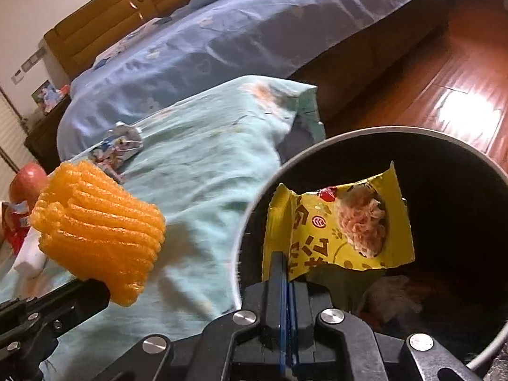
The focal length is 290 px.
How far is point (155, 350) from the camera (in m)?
0.06
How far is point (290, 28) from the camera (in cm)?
67.2
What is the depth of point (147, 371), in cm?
5.3
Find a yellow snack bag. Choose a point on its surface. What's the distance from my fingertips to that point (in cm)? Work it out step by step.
Where the fingertips would meet: at (283, 265), depth ~ 12.9 cm
Yellow snack bag: at (355, 226), depth ~ 11.0 cm
Forward = object depth - fingertip depth = 11.0 - 12.9 = -1.9 cm
Right of the fingertips ~ 2.8 cm
Down from the fingertips ~ -2.0 cm
Total distance = sqrt(forward**2 + right**2 + down**2) = sqrt((-1.9)**2 + 2.8**2 + (-2.0)**2) = 3.9 cm
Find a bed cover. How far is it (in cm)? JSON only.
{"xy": [269, 28], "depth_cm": 64.0}
